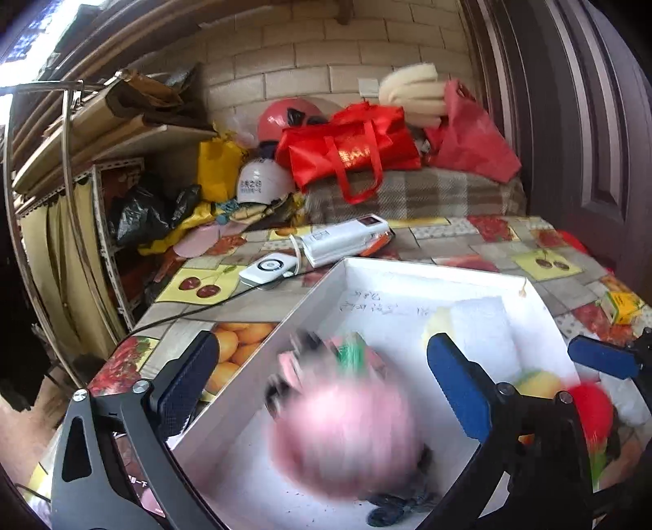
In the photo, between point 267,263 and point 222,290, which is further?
point 267,263

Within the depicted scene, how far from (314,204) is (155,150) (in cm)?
70.9

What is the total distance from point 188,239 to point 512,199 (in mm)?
1095

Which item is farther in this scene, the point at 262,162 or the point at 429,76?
the point at 262,162

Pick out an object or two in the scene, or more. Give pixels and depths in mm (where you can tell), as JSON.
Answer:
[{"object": "fruit-print tablecloth", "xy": [542, 261]}, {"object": "white shallow box", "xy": [298, 312], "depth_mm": 223}]

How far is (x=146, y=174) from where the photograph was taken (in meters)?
0.80

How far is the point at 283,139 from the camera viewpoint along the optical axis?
0.66 m

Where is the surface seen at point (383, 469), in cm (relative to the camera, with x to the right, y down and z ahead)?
(3.1, 10.2, 9.3)

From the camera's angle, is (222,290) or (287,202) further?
(287,202)

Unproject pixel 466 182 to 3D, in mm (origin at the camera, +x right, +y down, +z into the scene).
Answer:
(432, -253, 625)

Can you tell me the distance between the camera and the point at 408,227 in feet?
1.72

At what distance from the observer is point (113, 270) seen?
69.4cm

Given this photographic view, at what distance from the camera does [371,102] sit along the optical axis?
0.85 meters

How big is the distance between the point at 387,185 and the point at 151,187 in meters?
0.85

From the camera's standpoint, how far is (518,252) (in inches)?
15.15

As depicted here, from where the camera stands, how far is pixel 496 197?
60.6 cm

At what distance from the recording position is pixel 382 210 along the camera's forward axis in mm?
701

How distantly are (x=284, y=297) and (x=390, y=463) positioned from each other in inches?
9.90
